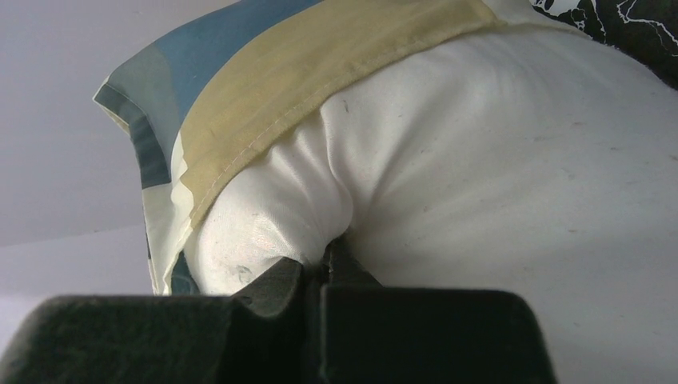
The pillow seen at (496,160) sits 12.8 cm from the camera.
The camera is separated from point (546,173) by 12.7 cm.
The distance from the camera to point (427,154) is 12.9 cm.
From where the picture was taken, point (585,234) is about 12.3 cm away.
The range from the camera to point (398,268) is 13.4 cm.
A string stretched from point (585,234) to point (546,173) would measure 2.6 cm.
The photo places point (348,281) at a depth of 8.7 cm.
